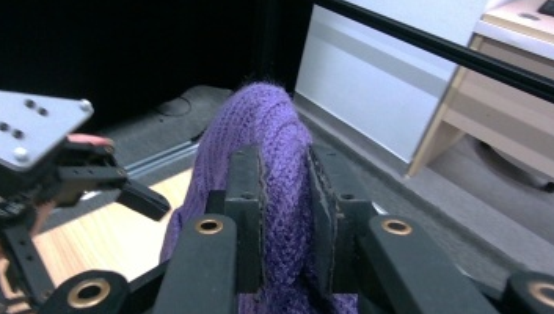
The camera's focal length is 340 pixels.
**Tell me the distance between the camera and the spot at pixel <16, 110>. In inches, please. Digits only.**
6.9

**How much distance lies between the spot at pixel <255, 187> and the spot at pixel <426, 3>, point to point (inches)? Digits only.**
54.8

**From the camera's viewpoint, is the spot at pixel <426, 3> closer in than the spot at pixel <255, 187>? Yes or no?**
No

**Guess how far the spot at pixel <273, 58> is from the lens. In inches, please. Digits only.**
60.2

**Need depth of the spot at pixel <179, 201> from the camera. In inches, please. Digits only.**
22.8

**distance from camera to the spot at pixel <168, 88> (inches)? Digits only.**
67.2

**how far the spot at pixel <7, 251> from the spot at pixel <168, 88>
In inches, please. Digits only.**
64.0

